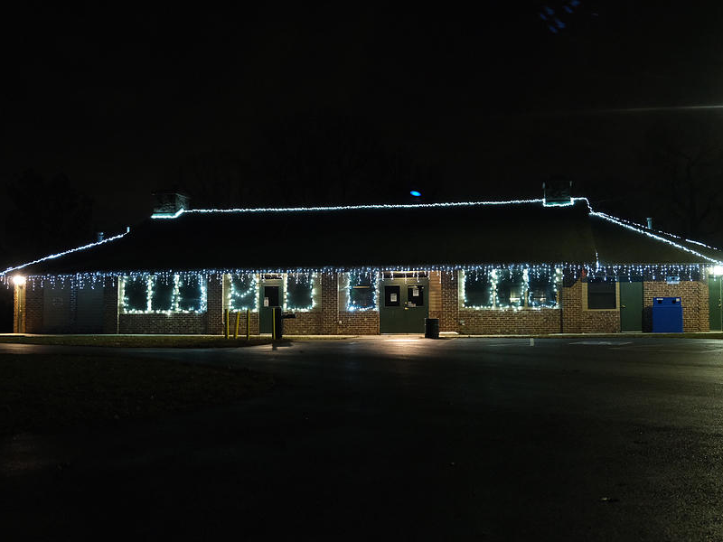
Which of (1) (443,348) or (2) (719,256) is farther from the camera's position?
(2) (719,256)

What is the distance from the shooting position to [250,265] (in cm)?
2736

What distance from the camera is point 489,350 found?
18.4 meters

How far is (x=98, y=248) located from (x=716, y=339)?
24.8 meters

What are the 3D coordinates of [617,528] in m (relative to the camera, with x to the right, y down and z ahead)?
(1.60, 1.61, 4.35)

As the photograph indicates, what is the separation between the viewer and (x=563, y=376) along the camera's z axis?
39.8 feet

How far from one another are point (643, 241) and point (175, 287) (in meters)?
18.6

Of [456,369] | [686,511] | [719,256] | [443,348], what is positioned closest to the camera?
[686,511]

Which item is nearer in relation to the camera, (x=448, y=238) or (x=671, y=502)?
(x=671, y=502)

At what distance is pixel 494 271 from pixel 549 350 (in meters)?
8.73

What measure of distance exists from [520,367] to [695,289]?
1564 centimetres

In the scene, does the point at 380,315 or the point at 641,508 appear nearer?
the point at 641,508

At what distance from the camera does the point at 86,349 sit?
2035 centimetres

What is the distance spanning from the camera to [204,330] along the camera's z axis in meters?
28.6

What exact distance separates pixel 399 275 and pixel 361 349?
848cm

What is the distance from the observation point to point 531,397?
9585 mm

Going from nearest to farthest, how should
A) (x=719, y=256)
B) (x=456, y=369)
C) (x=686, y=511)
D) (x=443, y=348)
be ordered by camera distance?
(x=686, y=511) < (x=456, y=369) < (x=443, y=348) < (x=719, y=256)

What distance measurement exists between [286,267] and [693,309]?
50.9ft

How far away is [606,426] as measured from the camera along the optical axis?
7473 mm

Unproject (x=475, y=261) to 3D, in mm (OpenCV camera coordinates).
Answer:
(4247, -352, 25879)

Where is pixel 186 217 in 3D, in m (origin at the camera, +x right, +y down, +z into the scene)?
(-8.27, -2.54, 33.12)

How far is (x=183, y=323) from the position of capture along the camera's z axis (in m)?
28.7

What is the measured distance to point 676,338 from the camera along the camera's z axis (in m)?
22.6
